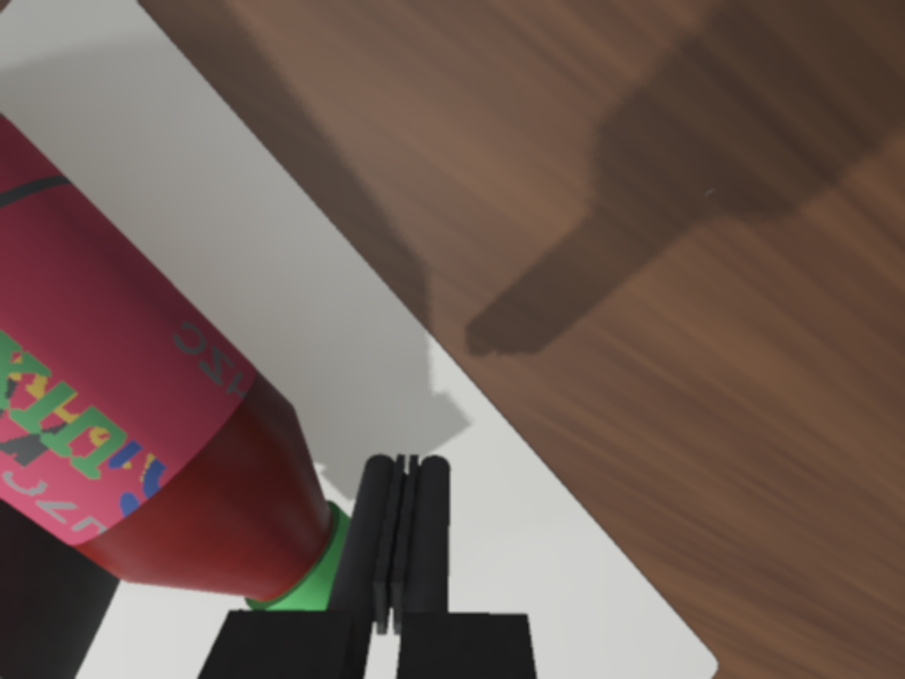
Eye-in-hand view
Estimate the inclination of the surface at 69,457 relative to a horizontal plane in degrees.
15

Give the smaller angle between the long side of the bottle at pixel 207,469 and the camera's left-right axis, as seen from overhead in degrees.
56

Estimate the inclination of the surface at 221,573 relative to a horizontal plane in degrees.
25

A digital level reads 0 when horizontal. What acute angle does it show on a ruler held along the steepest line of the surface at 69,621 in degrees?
86

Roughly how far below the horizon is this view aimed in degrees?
63

